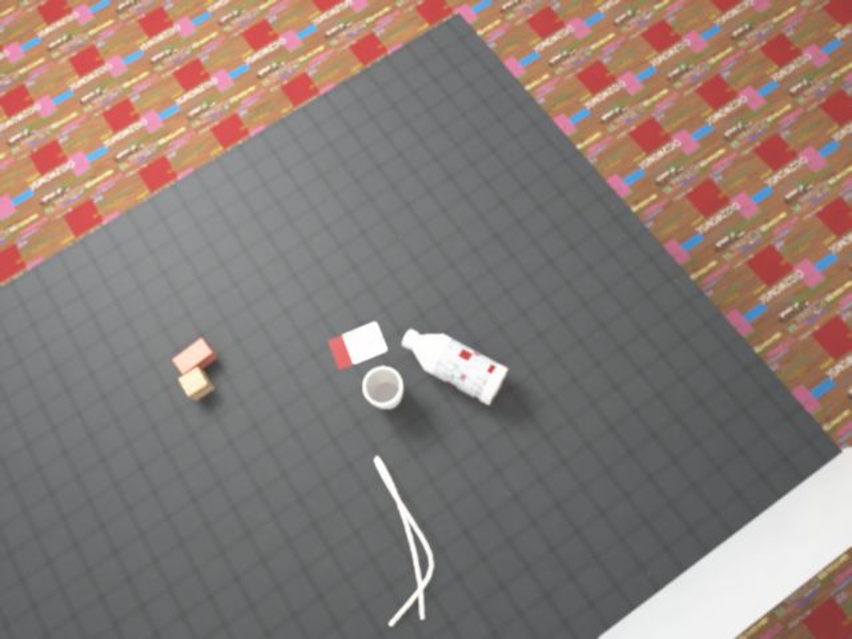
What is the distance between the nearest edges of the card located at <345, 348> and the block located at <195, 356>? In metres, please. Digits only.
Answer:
0.189
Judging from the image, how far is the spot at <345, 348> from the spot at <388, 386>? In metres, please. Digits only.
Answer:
0.099
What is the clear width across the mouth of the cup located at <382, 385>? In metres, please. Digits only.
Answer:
0.055
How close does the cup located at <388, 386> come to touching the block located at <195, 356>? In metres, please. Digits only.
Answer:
0.267
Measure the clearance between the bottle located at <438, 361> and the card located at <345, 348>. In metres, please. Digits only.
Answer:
0.037
